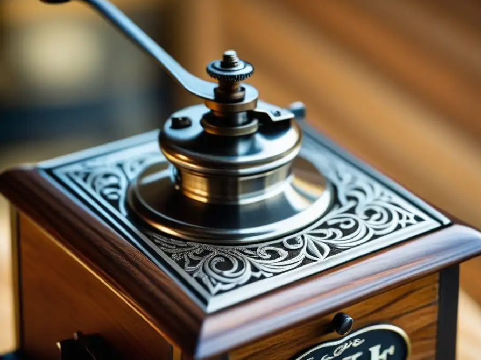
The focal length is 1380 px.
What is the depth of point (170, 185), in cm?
53.0
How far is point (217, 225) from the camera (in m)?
0.503
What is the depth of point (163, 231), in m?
0.505
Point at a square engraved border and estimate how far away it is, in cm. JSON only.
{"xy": [254, 263], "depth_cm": 48.6}
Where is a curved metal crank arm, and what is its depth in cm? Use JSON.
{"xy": [146, 44], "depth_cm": 53.7}
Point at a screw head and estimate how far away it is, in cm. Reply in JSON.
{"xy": [230, 67], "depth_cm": 50.6}
